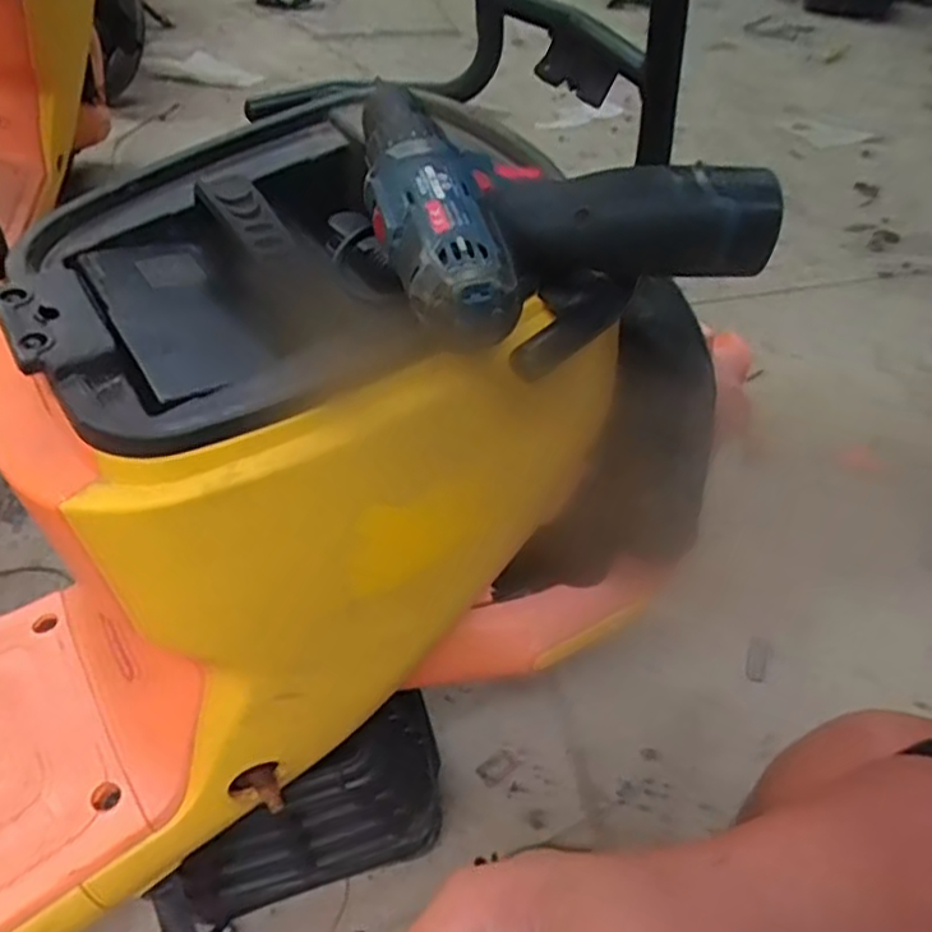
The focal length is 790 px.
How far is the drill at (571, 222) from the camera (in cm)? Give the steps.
Edges: (366, 149), (777, 241)
Real span ≈ 22.1 cm
Apparent span = √((777 - 366)² + (241 - 149)²) = 421 px
Distance = focal length · real span / apparent span = 790 · 22.1 / 421 = 41.5 cm
